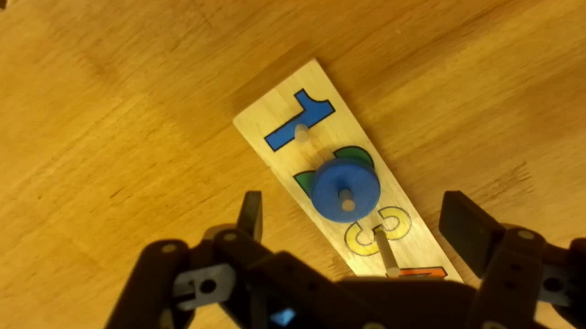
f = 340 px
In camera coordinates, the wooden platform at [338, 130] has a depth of 177 mm.
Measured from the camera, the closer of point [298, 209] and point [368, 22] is point [368, 22].
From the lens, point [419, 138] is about 189 mm away.
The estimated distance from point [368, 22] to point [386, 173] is 79 mm.
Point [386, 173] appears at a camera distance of 187 mm.
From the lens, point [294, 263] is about 93 mm away.
